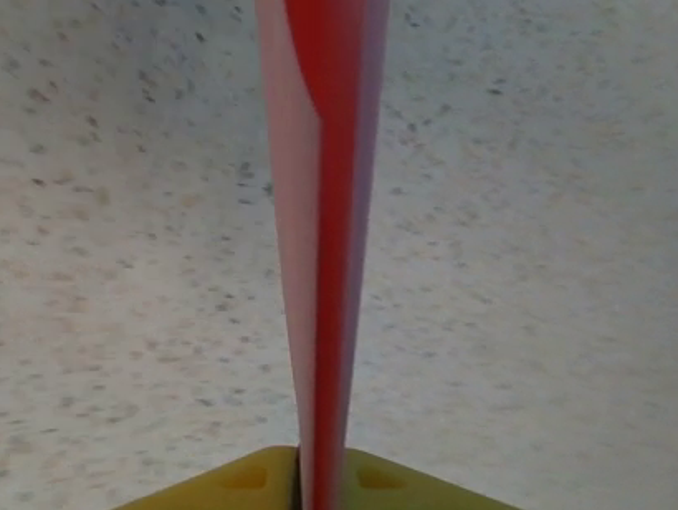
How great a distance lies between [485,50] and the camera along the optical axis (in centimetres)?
23.8

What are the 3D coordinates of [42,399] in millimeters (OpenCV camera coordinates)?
(-79, 39, 169)

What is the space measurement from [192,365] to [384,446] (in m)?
0.09

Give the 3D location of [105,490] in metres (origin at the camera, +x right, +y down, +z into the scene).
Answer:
(-0.068, 0.069, 0.186)

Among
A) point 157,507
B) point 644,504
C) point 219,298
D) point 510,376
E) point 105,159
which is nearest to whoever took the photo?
point 157,507

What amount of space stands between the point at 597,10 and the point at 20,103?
0.751 ft

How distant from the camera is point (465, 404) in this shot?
0.896ft

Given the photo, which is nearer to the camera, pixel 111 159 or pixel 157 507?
pixel 157 507

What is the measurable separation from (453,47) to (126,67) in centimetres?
11.8

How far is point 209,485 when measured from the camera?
0.251 feet

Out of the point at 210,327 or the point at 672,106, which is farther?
the point at 672,106

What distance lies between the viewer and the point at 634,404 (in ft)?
1.17

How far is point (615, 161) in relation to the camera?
11.82 inches

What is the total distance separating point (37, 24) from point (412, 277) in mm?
148

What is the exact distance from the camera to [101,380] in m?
0.18

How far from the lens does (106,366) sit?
0.18 meters

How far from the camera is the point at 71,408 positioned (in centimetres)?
17.5

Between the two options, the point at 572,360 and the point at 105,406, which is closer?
the point at 105,406

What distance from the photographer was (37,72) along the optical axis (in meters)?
0.15

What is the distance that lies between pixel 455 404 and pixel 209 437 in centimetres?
11.1

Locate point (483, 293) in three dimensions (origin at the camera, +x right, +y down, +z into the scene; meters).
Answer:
(0.058, 0.016, 0.266)

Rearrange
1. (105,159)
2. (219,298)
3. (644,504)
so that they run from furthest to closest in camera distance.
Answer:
(644,504)
(219,298)
(105,159)

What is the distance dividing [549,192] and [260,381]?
0.15 meters
